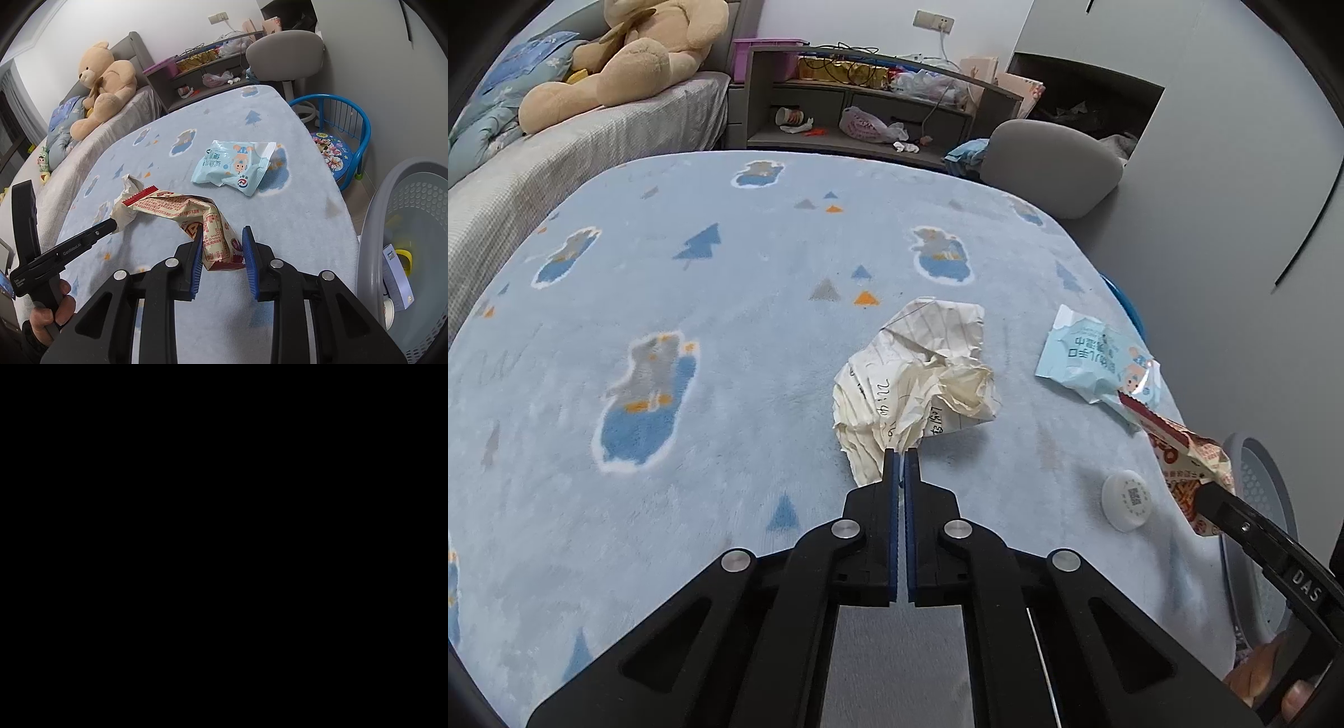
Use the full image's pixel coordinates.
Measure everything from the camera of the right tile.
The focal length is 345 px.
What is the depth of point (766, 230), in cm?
24.5
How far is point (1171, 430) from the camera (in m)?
0.123
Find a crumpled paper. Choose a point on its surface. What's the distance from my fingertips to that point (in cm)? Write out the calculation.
Where the fingertips would meet: at (897, 471), depth ≈ 13.1 cm
Crumpled paper: at (924, 375), depth ≈ 14.2 cm
Ahead = object depth - fingertip depth = 14.2 - 13.1 = 1.1 cm
Right of the fingertips ≈ 1.1 cm
Down from the fingertips ≈ -3.7 cm
Distance = sqrt(ahead^2 + right^2 + down^2) = sqrt(1.1^2 + 1.1^2 + (-3.7)^2) = 4.0 cm
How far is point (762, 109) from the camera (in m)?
0.788
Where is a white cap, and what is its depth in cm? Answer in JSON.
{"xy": [1128, 499], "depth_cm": 16.3}
